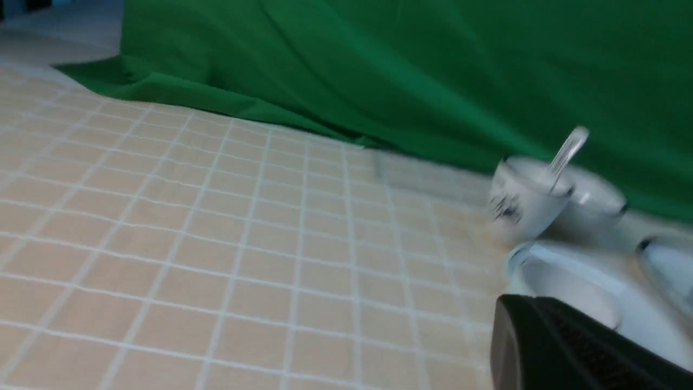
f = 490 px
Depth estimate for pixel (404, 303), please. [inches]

15.6 inches

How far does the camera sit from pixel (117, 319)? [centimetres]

29.8 centimetres

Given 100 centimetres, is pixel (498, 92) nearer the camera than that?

Yes

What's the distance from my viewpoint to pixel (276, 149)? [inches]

22.6 inches

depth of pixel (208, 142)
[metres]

0.541 metres

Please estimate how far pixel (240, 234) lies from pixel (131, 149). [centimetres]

16.4 centimetres

